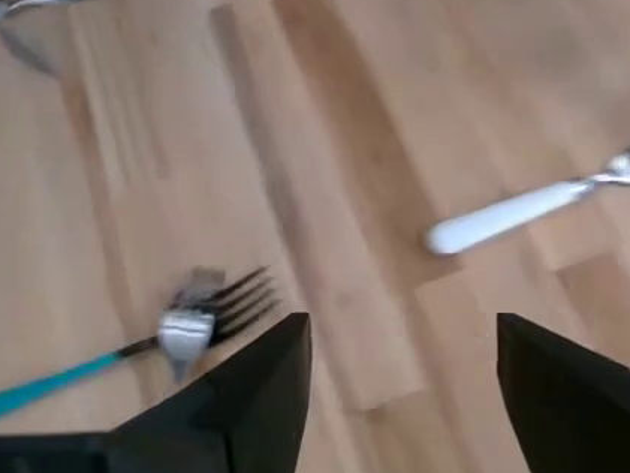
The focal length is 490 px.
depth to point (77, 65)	13.2 inches
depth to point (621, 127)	10.8 inches
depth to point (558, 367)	2.9 inches
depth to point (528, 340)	3.3 inches
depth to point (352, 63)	12.3 inches
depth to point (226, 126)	12.0 inches
